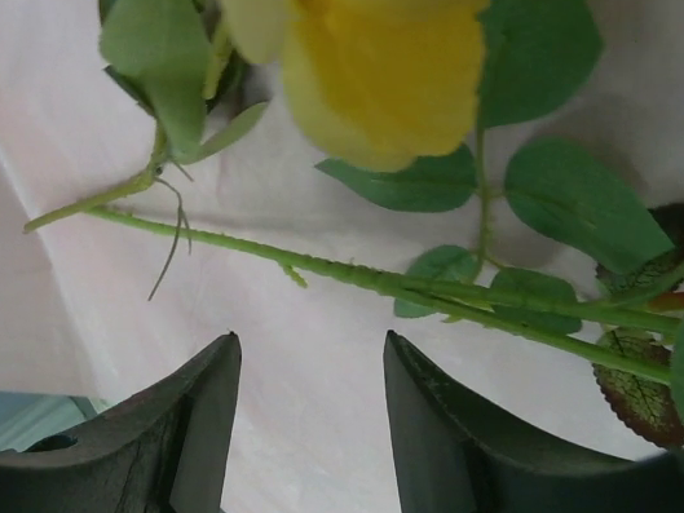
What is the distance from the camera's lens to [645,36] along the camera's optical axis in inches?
3.85

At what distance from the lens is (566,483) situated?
0.043 metres

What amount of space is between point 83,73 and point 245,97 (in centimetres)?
9.6

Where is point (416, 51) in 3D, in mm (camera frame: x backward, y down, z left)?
(-65, -26, -9)

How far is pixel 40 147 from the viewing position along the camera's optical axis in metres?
0.276

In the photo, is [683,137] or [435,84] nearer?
[435,84]

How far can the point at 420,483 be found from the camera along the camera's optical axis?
0.096 m

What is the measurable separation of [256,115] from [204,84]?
0.089 feet

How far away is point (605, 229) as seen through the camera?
0.110 metres

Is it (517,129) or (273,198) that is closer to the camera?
(517,129)

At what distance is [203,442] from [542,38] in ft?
0.334

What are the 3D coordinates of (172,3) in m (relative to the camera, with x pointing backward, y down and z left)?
(-0.116, -0.058, 0.039)

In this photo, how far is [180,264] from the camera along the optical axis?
0.832 ft

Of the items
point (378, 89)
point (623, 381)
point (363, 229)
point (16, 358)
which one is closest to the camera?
point (378, 89)

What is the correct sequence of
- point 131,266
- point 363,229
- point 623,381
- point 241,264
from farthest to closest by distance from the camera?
point 131,266 → point 241,264 → point 363,229 → point 623,381

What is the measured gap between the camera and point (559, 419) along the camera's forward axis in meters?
0.162

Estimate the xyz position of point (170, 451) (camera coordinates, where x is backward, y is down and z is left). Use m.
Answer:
(-0.075, 0.030, 0.026)

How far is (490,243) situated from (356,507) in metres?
0.201

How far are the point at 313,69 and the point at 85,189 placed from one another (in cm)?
24.9

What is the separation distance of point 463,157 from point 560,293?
4.2 centimetres

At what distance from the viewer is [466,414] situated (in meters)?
0.087

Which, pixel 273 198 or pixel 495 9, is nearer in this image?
pixel 495 9

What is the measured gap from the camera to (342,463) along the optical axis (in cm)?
26.2
